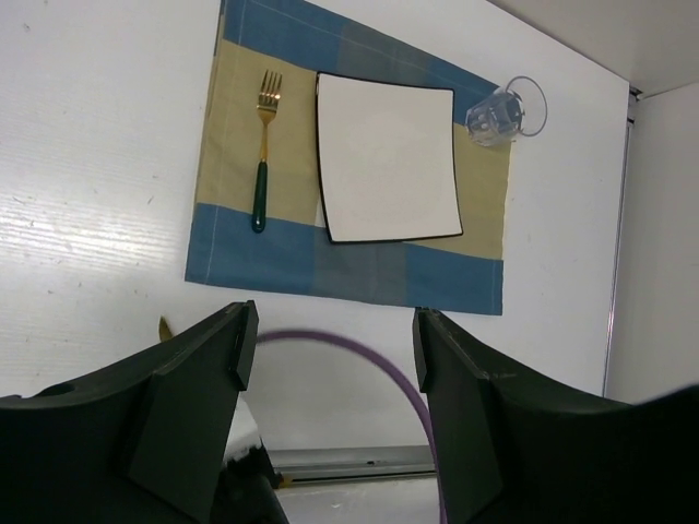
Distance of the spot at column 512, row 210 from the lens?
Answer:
69.7 cm
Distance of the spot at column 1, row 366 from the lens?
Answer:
40.4 cm
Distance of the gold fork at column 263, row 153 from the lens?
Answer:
51.2 cm
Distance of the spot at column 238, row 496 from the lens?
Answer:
34.3 cm
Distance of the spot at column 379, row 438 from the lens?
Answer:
58.6 cm
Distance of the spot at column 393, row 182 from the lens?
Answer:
58.5 cm
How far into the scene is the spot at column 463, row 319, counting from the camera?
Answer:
65.0 cm
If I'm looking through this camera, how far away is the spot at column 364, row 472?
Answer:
57.3 cm
